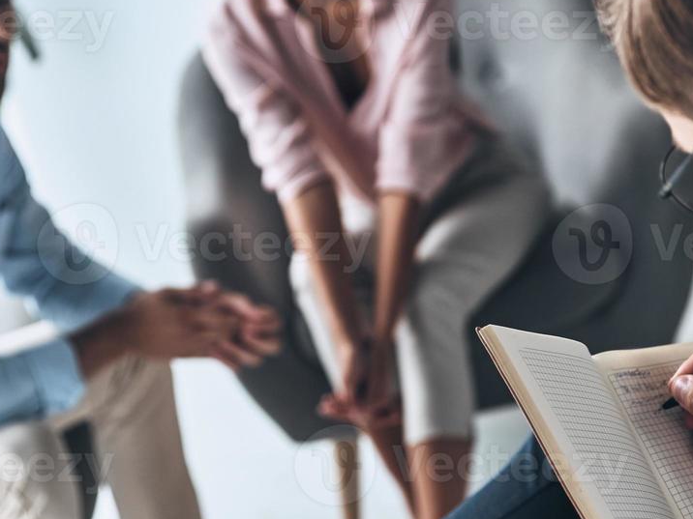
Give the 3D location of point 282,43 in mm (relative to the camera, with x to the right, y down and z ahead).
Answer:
(-103, -350, 2034)

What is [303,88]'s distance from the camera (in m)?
2.03

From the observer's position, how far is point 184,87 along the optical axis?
2.09m

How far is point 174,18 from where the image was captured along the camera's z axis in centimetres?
264

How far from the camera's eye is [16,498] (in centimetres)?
138

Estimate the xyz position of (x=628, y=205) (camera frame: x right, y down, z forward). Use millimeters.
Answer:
(440, -85, 1935)

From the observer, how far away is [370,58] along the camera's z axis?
205cm

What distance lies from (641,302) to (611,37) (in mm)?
1313

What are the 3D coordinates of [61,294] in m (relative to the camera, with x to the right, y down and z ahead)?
(-0.40, 0.05, 1.77)

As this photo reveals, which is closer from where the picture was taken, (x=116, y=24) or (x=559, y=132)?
(x=559, y=132)

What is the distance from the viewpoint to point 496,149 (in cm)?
205

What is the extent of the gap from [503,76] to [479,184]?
29 cm

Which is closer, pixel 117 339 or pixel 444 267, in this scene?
pixel 117 339

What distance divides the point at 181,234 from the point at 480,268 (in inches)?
39.9

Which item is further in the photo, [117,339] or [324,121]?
[324,121]

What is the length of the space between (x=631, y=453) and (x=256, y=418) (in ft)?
6.39

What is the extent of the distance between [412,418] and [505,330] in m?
1.10

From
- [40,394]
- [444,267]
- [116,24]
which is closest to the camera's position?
[40,394]

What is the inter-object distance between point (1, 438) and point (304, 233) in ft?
2.22

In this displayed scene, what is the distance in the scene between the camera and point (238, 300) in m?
1.71

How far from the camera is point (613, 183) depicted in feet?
6.49

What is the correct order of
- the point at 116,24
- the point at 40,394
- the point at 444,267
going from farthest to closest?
the point at 116,24 → the point at 444,267 → the point at 40,394

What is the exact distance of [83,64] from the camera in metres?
2.67
